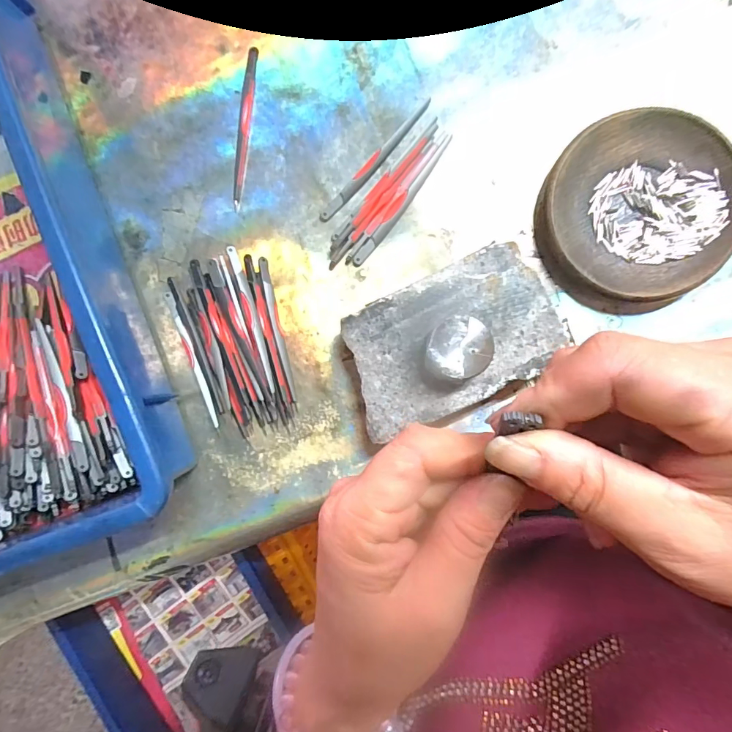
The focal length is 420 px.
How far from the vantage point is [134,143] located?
1.003 ft

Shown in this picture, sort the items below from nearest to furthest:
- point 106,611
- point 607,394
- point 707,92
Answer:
point 607,394 < point 707,92 < point 106,611

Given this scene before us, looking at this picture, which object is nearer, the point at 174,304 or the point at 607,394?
the point at 607,394

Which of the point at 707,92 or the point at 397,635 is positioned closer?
the point at 397,635

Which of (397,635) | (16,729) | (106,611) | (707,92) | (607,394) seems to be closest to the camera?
(607,394)

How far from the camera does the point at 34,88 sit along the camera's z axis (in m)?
0.31

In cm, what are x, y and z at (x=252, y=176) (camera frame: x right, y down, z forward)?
(-8.0, -13.4, 29.7)

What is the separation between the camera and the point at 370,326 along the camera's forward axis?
0.824 ft

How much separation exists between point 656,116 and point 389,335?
0.687ft

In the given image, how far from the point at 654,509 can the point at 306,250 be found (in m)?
0.25

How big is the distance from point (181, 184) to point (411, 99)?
17.2cm

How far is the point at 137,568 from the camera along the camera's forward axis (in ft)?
1.02

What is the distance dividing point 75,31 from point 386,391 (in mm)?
353

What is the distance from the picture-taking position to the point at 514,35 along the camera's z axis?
27.4 centimetres

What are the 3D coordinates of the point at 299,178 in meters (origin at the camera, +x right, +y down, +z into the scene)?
(-0.047, -0.131, 0.293)

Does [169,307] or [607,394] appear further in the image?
[169,307]

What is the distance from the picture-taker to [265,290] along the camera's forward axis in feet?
0.95

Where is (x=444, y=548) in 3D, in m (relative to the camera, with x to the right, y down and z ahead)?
(0.028, 0.066, 0.151)

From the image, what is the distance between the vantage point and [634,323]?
0.892 feet

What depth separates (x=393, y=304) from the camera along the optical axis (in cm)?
25.0

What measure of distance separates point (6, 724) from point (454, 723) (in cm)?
132.8

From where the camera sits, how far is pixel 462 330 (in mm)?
226

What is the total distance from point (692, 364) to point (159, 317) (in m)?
0.31
